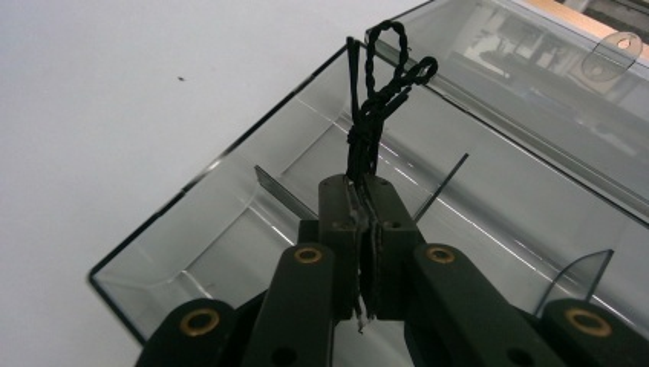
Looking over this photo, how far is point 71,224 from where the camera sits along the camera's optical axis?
14.7 cm

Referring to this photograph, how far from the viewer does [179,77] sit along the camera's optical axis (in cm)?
18.0

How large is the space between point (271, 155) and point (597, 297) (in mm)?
143

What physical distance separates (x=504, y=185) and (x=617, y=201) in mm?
50

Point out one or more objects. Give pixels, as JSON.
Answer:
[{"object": "black twisted wire tie", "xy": [380, 84]}, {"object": "clear plastic divided box", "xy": [260, 222]}]

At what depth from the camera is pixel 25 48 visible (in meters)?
0.186

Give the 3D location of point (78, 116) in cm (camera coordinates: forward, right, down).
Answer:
(16.9, -12.5, -3.4)

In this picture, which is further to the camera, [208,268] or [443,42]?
[443,42]

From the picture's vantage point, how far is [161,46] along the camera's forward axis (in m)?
0.188

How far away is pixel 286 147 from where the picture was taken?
5.58 inches

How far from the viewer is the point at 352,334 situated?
0.416 ft

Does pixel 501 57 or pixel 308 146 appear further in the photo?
pixel 501 57

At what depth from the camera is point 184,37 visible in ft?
0.627

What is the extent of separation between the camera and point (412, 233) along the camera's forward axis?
0.255ft

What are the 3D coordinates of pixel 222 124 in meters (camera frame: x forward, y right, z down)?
(0.168, -0.051, -0.030)

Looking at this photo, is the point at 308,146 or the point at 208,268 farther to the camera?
the point at 308,146

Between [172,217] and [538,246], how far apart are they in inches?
5.69

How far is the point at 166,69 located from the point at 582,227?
0.219 metres
